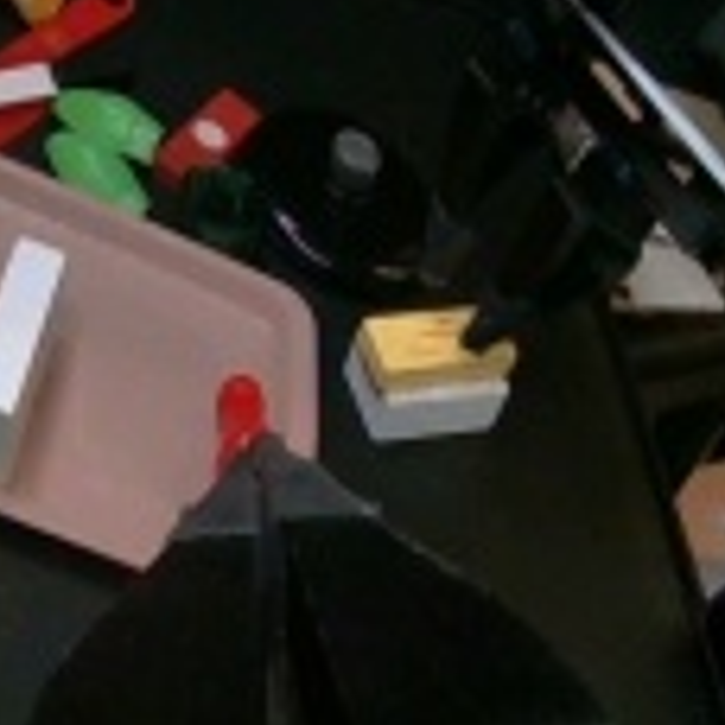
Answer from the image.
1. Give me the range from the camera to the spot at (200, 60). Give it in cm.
about 60.0 cm
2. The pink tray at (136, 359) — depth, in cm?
about 45.1 cm
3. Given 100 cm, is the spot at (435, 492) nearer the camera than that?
yes
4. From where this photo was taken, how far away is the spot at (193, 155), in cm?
about 53.6 cm
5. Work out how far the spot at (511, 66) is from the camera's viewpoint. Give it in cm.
about 41.9 cm
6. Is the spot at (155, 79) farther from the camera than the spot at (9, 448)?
yes
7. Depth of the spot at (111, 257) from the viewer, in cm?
about 47.8 cm
